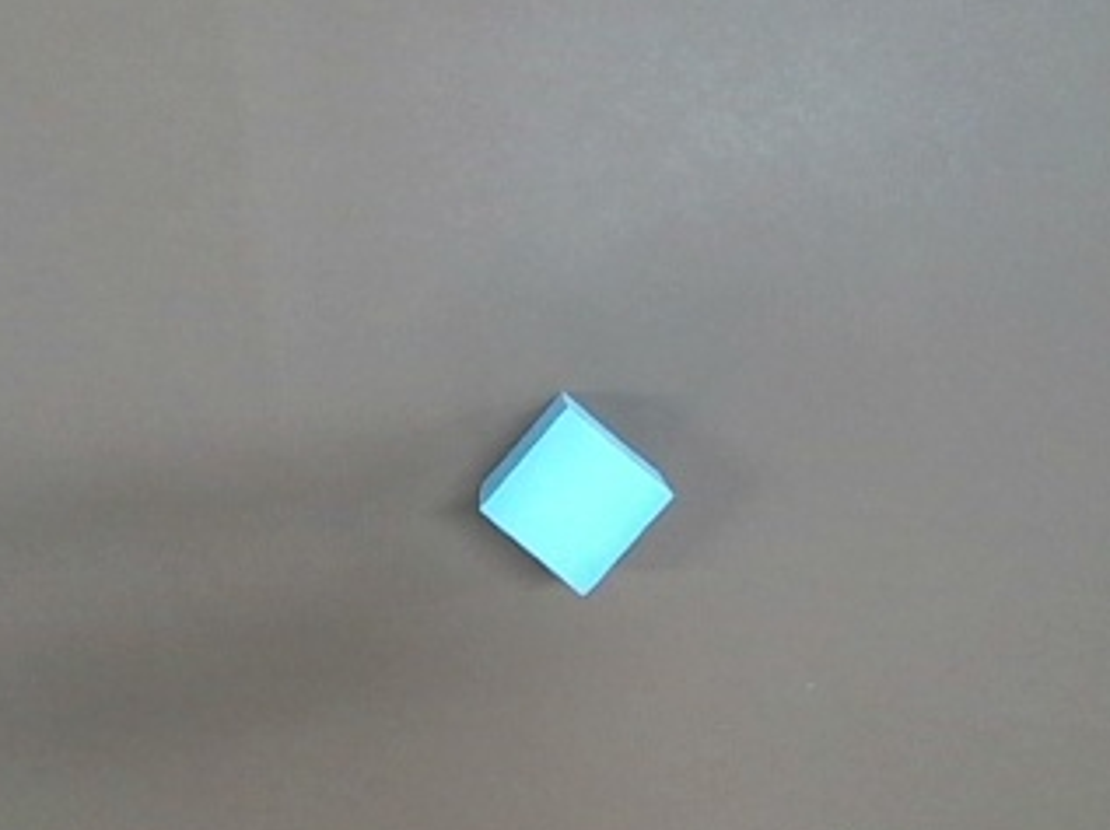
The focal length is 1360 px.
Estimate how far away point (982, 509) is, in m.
0.637
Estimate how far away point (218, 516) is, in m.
0.653
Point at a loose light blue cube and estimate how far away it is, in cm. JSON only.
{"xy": [576, 492], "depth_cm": 58.4}
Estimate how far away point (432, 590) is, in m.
0.653
